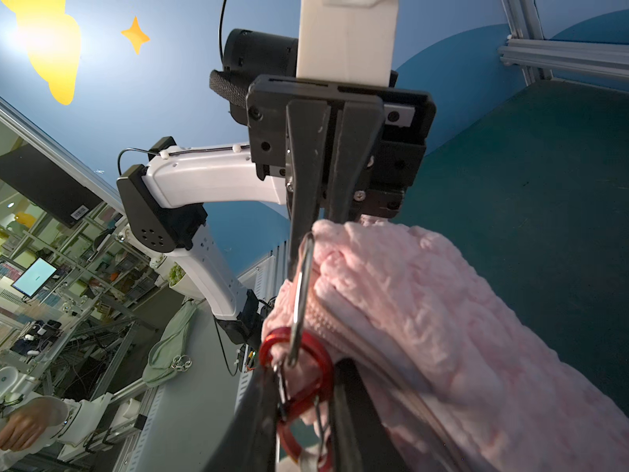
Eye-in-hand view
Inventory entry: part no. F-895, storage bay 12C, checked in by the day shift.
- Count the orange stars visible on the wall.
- One
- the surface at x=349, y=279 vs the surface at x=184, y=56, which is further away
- the surface at x=184, y=56
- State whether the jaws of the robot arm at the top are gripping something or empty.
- Gripping something
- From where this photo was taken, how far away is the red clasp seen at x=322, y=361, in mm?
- approx. 79 mm
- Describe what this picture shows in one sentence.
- A white and black robot arm grips a pink, textured fabric item near a red ring and a metal clip, with a blue wall and a cluttered room behind.
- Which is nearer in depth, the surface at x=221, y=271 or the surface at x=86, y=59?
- the surface at x=221, y=271
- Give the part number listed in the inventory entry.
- F-895
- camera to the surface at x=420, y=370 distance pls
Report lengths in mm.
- approx. 82 mm
